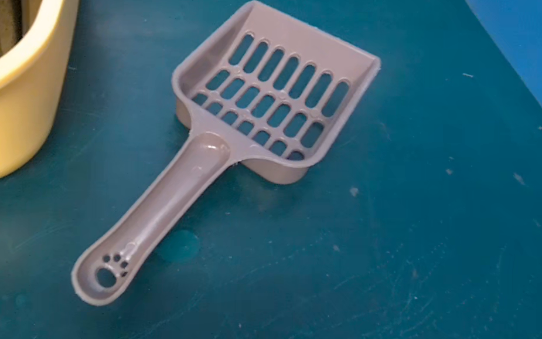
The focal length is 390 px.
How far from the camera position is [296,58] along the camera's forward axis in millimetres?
262

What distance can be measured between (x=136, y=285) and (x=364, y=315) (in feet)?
0.343

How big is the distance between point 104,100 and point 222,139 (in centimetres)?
8.0

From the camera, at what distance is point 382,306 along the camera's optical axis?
0.655 ft

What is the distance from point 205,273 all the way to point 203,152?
54 mm

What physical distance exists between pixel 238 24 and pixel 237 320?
0.166 m

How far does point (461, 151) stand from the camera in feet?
0.909

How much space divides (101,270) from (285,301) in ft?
0.276

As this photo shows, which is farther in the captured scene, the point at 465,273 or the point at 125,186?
the point at 465,273

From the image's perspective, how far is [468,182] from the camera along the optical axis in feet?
0.865

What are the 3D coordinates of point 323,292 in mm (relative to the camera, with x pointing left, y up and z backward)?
(-22, -54, -194)

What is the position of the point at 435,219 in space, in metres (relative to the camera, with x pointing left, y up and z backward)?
(-0.081, -0.026, -0.240)

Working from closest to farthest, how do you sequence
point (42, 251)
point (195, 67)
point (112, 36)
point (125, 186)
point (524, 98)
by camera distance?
1. point (42, 251)
2. point (125, 186)
3. point (195, 67)
4. point (112, 36)
5. point (524, 98)

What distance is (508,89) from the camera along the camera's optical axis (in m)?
0.327

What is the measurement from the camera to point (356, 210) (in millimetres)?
228

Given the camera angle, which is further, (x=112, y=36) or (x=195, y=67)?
(x=112, y=36)

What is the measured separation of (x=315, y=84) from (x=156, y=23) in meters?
0.113

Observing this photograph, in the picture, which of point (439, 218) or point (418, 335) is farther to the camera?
point (439, 218)

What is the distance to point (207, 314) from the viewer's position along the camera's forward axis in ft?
0.553

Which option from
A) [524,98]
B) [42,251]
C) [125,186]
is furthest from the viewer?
[524,98]

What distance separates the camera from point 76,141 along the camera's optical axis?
7.68 inches

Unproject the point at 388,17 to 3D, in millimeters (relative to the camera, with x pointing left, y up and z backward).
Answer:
(-81, 105, -345)

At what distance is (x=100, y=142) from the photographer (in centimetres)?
19.9
